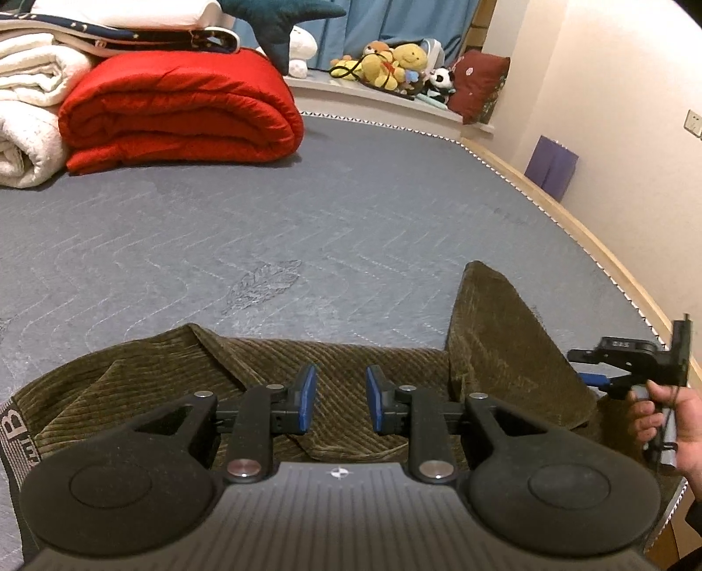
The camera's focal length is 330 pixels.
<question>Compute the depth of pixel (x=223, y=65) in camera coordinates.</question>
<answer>The depth is 55.4 cm.</answer>
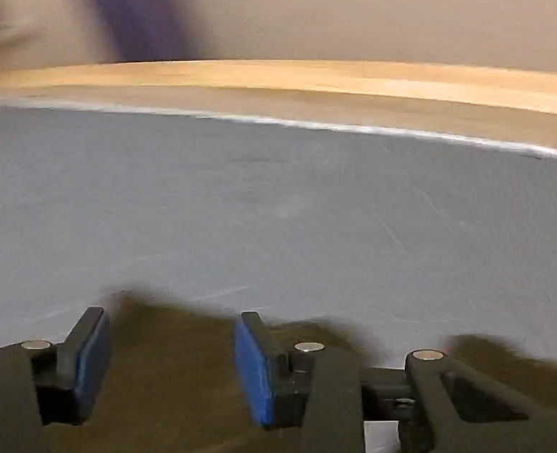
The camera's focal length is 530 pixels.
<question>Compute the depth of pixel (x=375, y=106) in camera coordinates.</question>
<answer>The depth is 56.1 cm.</answer>
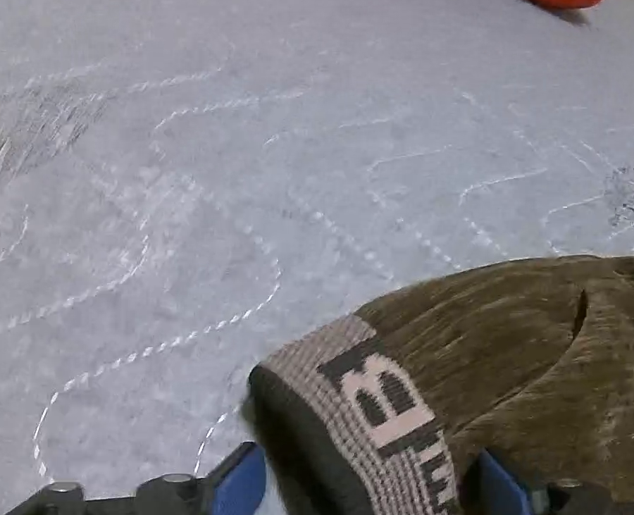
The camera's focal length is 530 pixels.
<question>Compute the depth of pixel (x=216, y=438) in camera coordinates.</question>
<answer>The depth is 17.5 cm.</answer>
